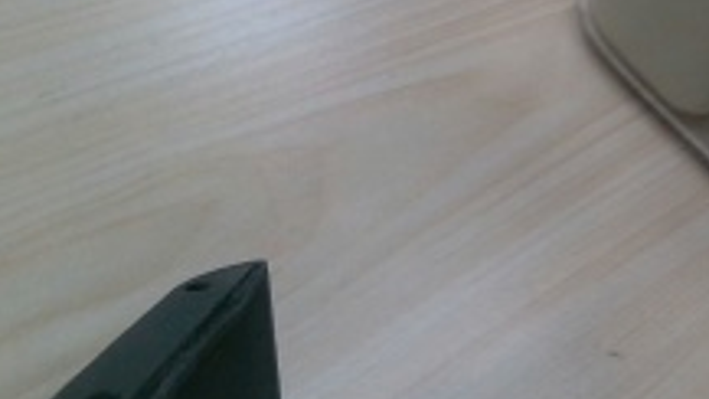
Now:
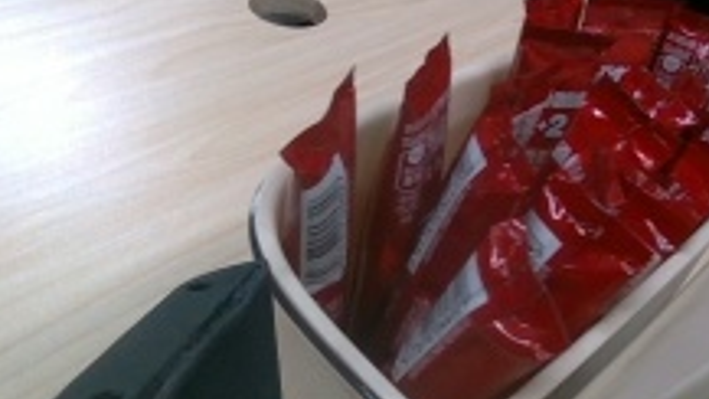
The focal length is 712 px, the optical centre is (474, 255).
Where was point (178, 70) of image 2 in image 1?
out of view
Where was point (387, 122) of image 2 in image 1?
out of view
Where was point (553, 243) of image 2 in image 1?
out of view
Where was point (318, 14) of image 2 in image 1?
out of view
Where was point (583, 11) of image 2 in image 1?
out of view
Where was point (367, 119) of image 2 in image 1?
out of view
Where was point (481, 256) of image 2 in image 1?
out of view
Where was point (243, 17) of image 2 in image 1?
out of view
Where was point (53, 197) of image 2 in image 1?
out of view
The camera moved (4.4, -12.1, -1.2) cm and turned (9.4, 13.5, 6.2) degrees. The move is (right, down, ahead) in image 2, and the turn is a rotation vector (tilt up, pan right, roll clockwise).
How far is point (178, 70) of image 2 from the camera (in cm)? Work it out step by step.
In image 1: out of view, so can't triangulate
Estimated depth ≈ 38.4 cm
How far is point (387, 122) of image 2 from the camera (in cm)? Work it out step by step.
In image 1: out of view, so can't triangulate
Estimated depth ≈ 16.0 cm
